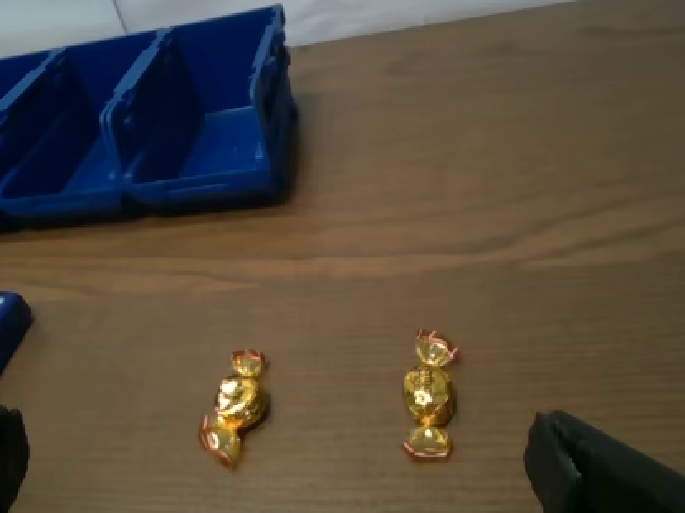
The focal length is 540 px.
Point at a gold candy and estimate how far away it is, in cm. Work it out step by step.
Position in the image: (242, 401)
Edge pixels: (216, 456), (262, 355)
Apparent size = sqrt((262 - 216)**2 + (456 - 355)**2) = 111 px
Physical size ~ 5.4 cm
Distance from the camera = focal length * physical size / apparent size = 540 * 5.4 / 111 = 26.3 cm
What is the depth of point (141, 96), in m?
0.375
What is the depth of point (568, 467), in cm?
8.6
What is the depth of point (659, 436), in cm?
20.4
